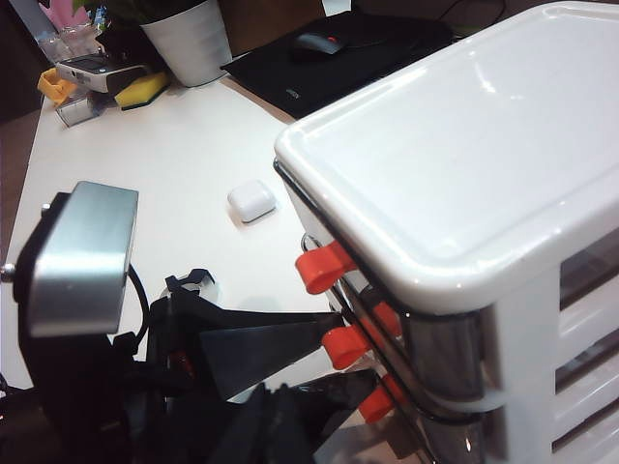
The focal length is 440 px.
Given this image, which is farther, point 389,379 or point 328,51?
point 328,51

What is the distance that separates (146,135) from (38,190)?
18.9 centimetres

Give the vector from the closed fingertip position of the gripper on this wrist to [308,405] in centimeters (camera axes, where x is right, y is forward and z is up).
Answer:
(0.6, 8.3, -3.4)

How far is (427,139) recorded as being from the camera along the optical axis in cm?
15.9

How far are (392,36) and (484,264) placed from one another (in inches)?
26.31

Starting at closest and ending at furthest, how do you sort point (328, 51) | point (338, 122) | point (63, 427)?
point (63, 427), point (338, 122), point (328, 51)

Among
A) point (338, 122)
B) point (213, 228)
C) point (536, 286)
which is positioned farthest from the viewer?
point (213, 228)

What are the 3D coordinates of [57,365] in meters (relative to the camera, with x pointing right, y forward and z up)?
(-0.081, 0.140, -0.043)

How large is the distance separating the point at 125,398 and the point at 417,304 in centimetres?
11.8

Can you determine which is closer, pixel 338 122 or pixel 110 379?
pixel 110 379

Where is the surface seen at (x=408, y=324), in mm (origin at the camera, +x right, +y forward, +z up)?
(25, 120, -26)

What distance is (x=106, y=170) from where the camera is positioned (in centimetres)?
68.2

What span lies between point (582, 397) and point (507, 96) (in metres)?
0.12

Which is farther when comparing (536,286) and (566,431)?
(566,431)

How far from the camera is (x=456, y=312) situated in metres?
0.11

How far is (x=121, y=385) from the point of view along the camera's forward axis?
0.17 m

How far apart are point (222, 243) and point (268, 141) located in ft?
0.67

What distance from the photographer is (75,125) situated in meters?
0.94

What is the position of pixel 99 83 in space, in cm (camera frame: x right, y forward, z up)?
(-46.0, 94.3, 31.4)

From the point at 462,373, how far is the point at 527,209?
5.0 cm

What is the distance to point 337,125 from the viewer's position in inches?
7.46

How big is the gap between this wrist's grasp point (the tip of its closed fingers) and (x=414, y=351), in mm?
51

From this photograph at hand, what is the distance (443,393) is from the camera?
13.7cm

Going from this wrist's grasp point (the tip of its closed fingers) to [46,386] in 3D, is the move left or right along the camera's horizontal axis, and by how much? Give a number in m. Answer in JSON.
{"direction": "left", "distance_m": 0.078}

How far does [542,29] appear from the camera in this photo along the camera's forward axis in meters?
0.20

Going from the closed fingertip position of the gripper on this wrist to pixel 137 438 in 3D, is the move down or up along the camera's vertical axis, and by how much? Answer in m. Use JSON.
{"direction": "down", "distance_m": 0.032}

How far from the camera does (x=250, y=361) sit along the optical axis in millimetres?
215
